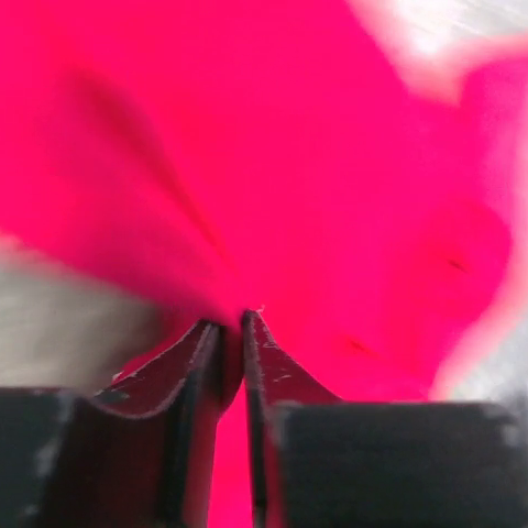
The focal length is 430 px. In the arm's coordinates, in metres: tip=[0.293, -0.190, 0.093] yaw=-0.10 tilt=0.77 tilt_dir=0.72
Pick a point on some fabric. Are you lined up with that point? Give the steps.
Fabric: at (231, 156)
Spot straight below the gripper: (158, 261)
Gap right in the picture ≈ 0.047 m
Gap up in the picture ≈ 0.045 m
Picture right, in the arm's axes = (cos(yaw), sin(yaw)) = (cos(-0.10), sin(-0.10)) = (0.995, -0.100)
Picture up, in the arm's axes = (-sin(yaw), cos(yaw)) = (0.100, 0.995)
Move = gap right * picture right + gap up * picture up = 0.047 * (0.995, -0.100) + 0.045 * (0.100, 0.995) = (0.051, 0.040) m
Goal = tip + move = (0.293, -0.190) + (0.051, 0.040) = (0.344, -0.150) m
Distance to move = sqrt(0.051^2 + 0.040^2) = 0.065 m
Lined up (within 0.02 m)? 0.065 >= 0.02, so no
